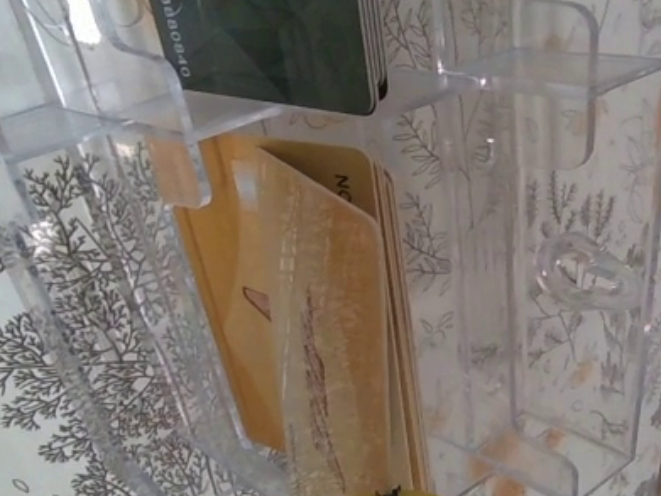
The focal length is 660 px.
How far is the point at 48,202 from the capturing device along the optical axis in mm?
155

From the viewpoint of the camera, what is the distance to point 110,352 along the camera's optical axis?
6.91 inches

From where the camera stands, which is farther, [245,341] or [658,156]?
[658,156]

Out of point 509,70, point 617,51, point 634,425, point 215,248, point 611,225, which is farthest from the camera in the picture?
point 634,425

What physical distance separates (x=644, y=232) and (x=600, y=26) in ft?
0.400

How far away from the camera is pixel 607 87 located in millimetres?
267

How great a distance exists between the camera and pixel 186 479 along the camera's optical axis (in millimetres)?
204

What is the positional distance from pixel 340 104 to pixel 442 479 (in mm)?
226

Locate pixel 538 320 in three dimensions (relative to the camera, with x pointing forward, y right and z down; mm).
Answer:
(294, 95, 33)

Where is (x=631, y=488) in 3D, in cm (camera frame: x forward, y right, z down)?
(43.4, 20.8, 16.6)

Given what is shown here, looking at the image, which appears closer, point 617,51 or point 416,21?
point 416,21

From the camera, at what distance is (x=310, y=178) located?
4.27 inches

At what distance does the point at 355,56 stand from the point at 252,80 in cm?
2.5

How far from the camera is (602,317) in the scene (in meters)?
0.328

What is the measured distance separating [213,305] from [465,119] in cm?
11.7

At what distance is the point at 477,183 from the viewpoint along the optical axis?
0.240 m

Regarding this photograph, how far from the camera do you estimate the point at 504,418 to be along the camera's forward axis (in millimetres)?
302
